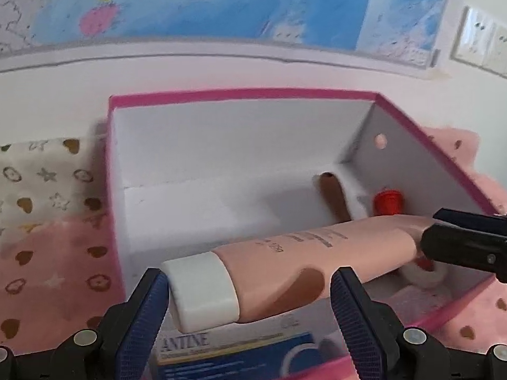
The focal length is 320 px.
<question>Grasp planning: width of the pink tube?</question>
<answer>approximately 3.2cm</answer>
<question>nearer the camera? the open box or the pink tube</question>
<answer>the pink tube</answer>
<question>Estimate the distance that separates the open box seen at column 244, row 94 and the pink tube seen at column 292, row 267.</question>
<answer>approximately 20.4cm</answer>
